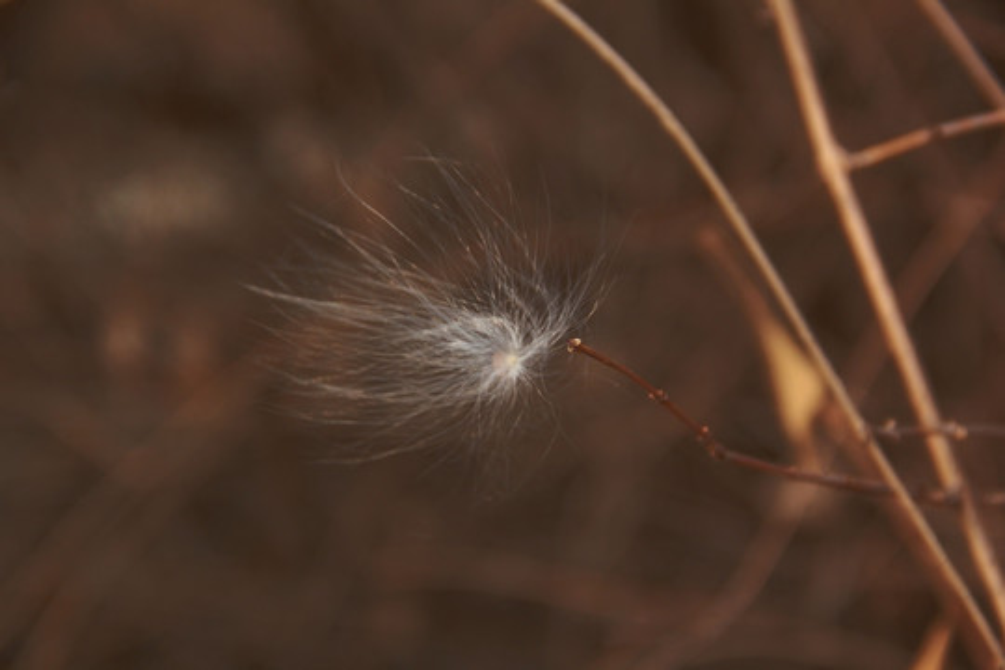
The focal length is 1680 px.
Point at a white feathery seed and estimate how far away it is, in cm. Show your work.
Location: (434, 328)
Edge pixels: (296, 388), (594, 265)
Span in pixels = sqrt((594 - 296)^2 + (388 - 265)^2) = 322 px
Real span ≈ 4.3 cm
Depth = focal length * real span / span in pixels = 1680 * 4.3 / 322 = 22.4 cm
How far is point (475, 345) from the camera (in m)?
0.225
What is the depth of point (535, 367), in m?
0.225
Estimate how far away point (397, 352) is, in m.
0.220
